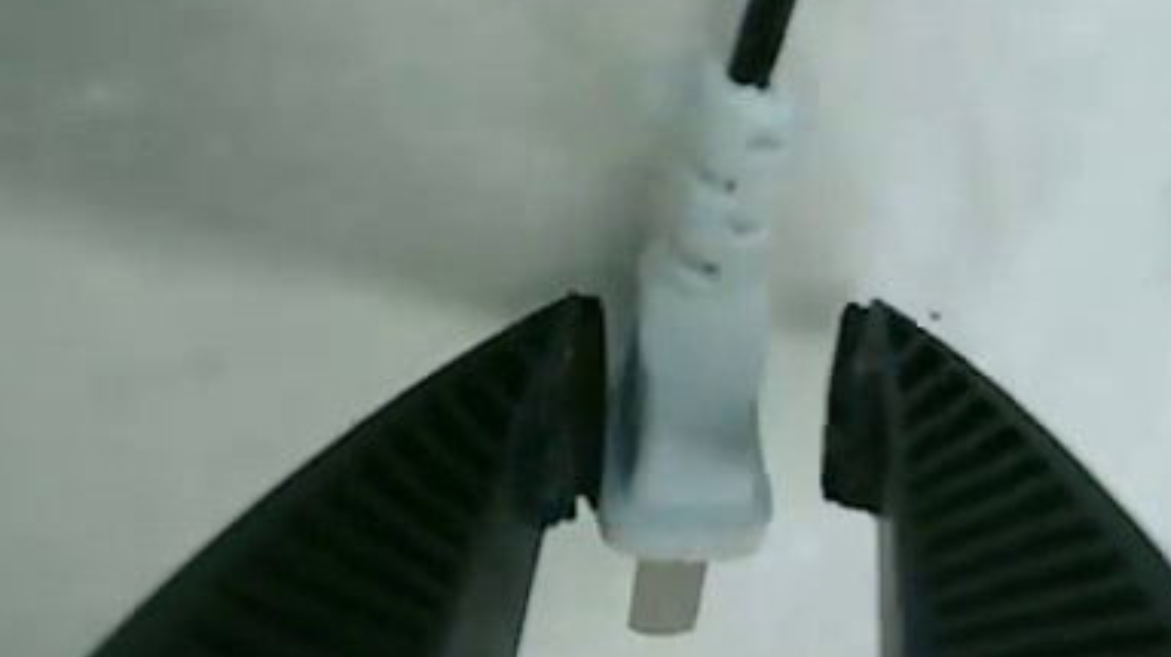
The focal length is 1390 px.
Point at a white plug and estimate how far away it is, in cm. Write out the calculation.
Pixel: (683, 502)
Endpoints: (628, 349), (765, 354)
Span in the image = √((765 − 628)² + (354 − 349)²) = 137 px
Real span ≈ 1.3 cm
Distance from the camera = focal length × real span ÷ span in the image = 1390 × 1.3 ÷ 137 = 13.2 cm
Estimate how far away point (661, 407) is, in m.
0.126
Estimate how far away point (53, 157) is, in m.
0.123
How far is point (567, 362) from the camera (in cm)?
12.3
